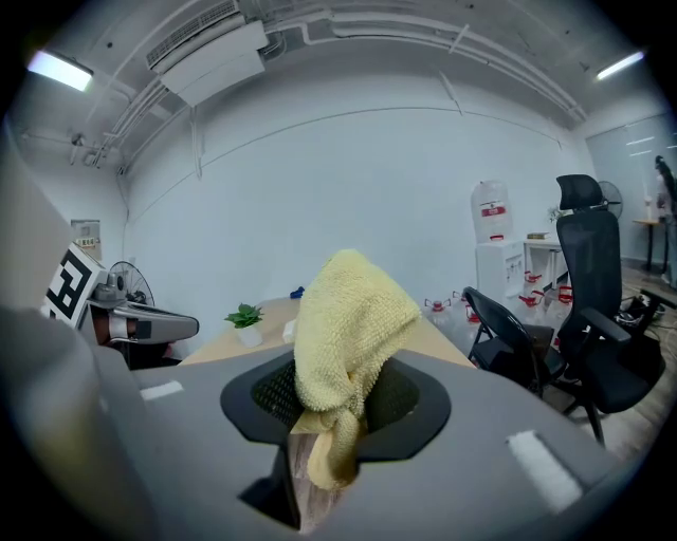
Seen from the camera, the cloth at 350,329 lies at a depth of 7 cm.
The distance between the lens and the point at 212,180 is 114 cm.
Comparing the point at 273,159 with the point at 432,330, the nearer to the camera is the point at 432,330.
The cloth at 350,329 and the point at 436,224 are 131 cm apart.
